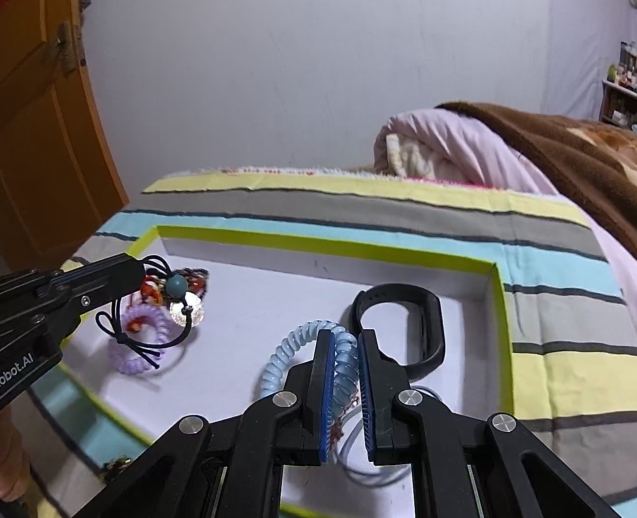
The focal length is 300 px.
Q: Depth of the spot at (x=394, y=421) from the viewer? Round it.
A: Depth: 7 centimetres.
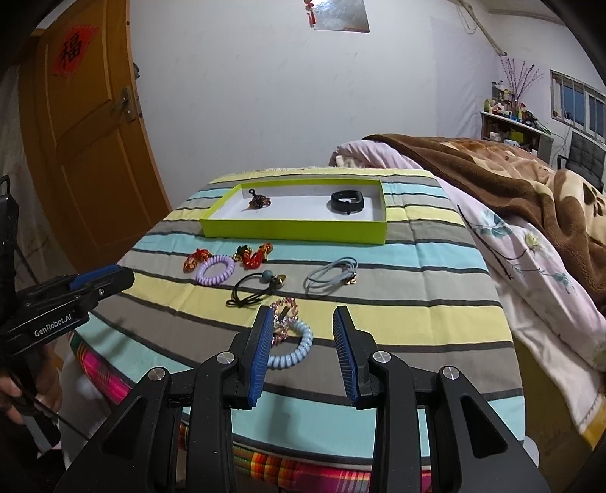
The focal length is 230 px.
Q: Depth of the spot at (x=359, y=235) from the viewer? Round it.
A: Depth: 29 centimetres.
